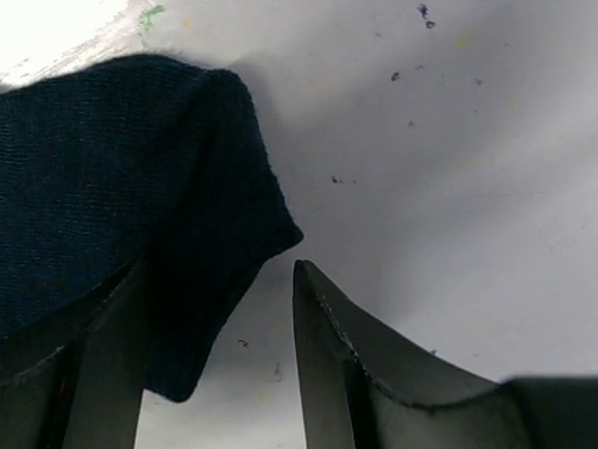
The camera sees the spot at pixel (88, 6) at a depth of 127mm.
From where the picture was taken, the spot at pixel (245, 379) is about 169mm away.
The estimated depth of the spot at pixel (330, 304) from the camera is 108mm.
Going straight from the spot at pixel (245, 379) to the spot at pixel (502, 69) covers 114mm.
